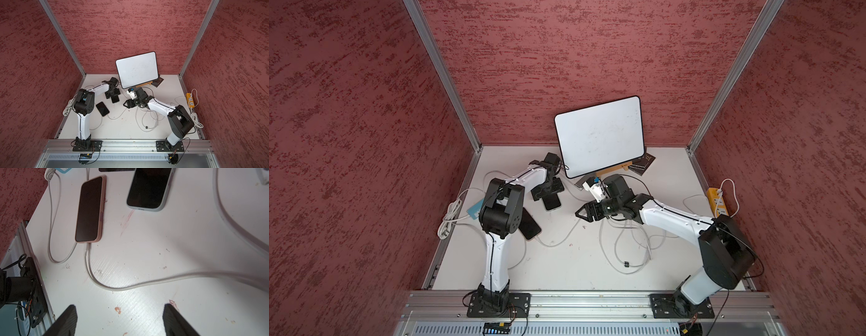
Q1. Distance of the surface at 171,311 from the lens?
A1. 9.1 cm

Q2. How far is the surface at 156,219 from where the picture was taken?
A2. 22.4 cm

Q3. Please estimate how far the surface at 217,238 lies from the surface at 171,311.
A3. 13.4 cm

